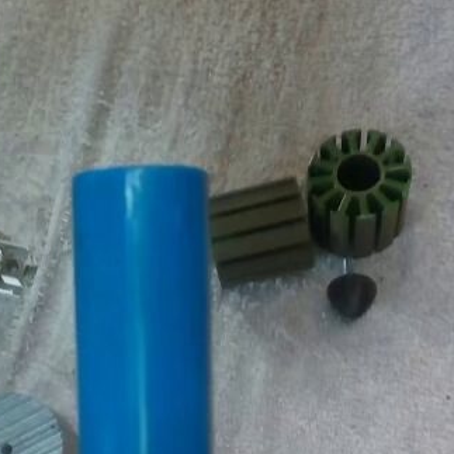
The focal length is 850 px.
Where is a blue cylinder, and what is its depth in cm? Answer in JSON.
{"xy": [144, 374], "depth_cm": 9.0}
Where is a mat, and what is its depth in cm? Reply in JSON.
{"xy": [347, 37], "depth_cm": 40.9}
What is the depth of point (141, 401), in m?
0.090
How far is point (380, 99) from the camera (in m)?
0.394
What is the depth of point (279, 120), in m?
0.403
